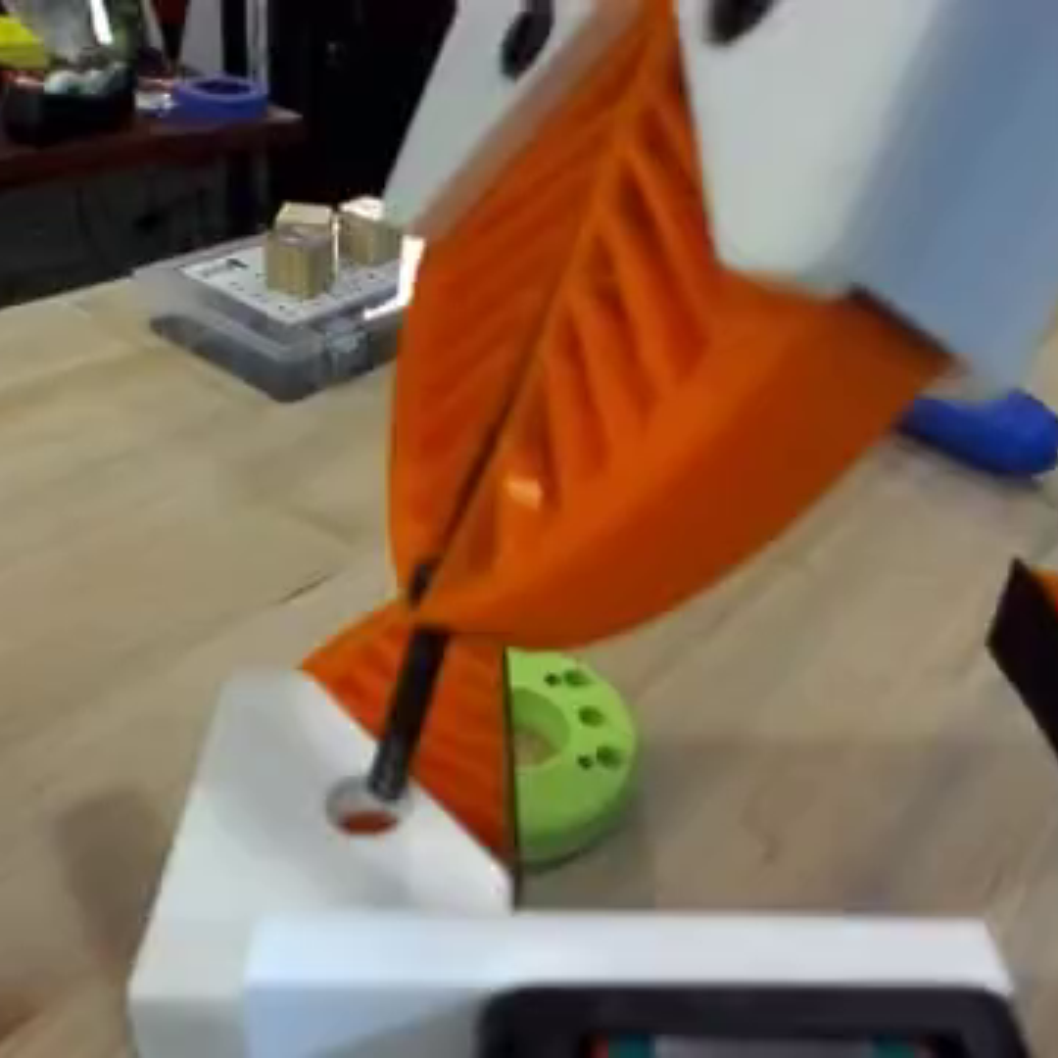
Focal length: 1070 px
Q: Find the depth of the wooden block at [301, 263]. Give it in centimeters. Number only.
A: 58
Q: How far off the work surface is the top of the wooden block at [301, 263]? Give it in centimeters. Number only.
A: 6
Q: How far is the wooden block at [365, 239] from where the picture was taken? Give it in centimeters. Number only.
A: 63
